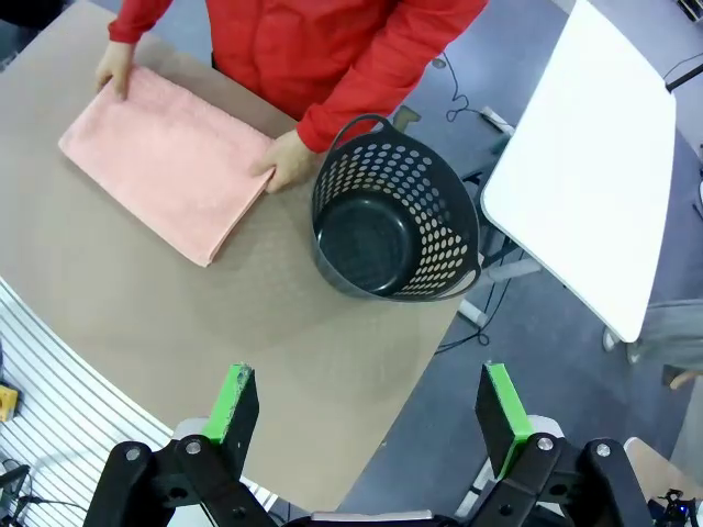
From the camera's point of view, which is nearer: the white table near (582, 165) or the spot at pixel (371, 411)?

spot at pixel (371, 411)

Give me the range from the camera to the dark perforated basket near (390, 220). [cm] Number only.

73.9

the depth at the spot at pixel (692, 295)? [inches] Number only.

83.3

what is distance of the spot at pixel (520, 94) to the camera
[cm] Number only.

204.0

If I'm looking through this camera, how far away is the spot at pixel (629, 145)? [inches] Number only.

39.5

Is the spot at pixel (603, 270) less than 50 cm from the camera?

No.

